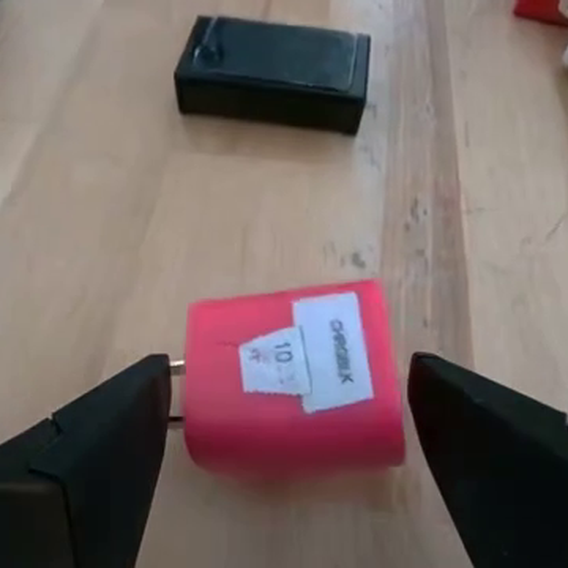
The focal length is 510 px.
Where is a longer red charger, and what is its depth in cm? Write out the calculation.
Position in the image: (294, 409)
Opposite edges: (185, 394), (395, 371)
Size in the image = √((395 − 185)² + (394 − 371)²) = 211 px
True size ≈ 3.9 cm
Distance = focal length × true size / size in the image = 510 × 3.9 / 211 = 9.4 cm
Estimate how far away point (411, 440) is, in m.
0.120
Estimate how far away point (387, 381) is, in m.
0.093
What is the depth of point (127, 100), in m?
0.179
